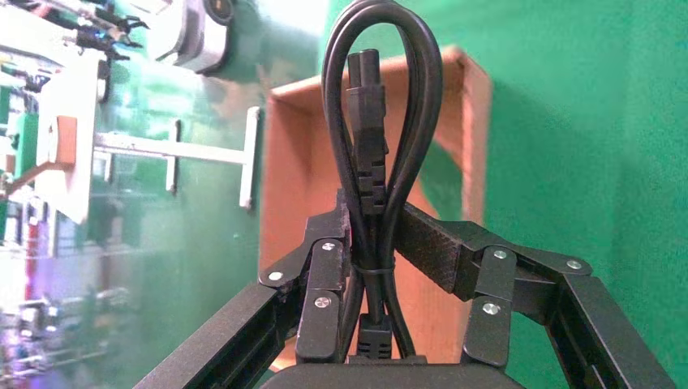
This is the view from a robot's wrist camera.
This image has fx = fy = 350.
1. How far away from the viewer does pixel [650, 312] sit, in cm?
The camera is 19.3 centimeters from pixel [650, 312].
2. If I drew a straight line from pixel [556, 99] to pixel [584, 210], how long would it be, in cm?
About 7.2 centimeters.
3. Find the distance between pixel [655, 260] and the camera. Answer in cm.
About 19.1 centimeters from the camera.
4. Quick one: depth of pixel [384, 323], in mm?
Roughly 144 millimeters from the viewpoint.
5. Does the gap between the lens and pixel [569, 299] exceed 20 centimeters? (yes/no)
No.
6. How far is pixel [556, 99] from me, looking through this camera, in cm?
22.1 centimeters.
